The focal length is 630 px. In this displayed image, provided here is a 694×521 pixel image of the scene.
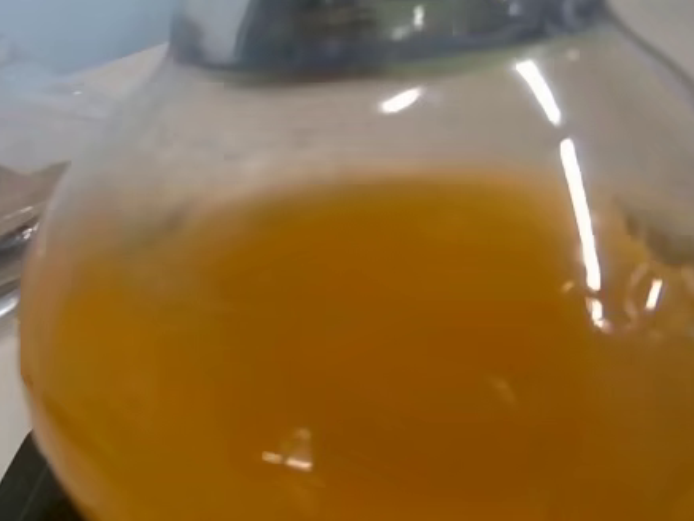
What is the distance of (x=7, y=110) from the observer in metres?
0.34

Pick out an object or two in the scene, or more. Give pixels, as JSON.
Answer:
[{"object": "bottle", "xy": [407, 386]}]

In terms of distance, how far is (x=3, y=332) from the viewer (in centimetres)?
21.3

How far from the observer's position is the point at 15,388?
191 mm

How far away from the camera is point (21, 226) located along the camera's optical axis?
21.8 centimetres

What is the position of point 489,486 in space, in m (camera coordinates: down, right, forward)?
(0.021, 0.013, 0.058)

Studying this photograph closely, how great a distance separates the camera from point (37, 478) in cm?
6.3

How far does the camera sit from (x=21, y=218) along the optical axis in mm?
220

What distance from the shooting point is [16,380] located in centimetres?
19.3

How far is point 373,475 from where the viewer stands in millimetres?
62
